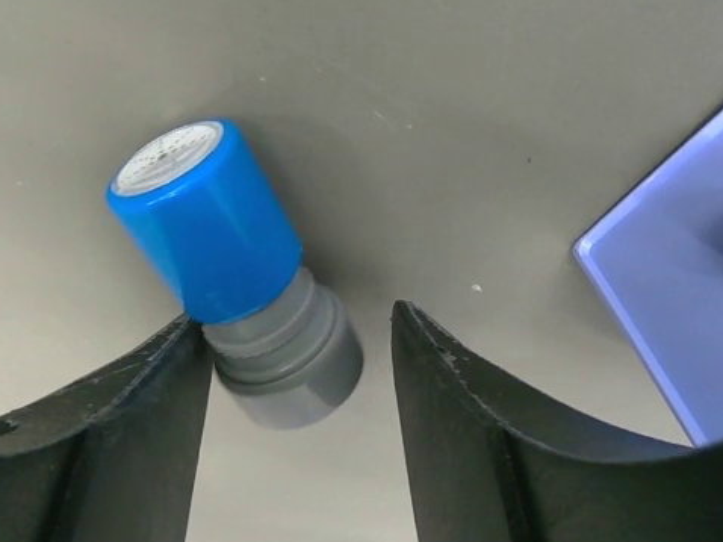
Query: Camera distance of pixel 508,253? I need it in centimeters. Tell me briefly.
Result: From the viewpoint of this photo, pixel 508,253 is 15.2 centimeters away.
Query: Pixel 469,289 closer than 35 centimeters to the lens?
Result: yes
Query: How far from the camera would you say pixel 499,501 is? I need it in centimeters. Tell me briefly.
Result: Along the camera's viewing axis, pixel 499,501 is 6.5 centimeters out.
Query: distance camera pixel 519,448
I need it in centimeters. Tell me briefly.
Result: The estimated depth of pixel 519,448 from the camera is 6.8 centimeters.
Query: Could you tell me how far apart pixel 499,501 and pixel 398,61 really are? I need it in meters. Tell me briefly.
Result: distance from pixel 499,501 to pixel 398,61 is roughly 0.082 meters
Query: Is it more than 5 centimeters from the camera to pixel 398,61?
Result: yes
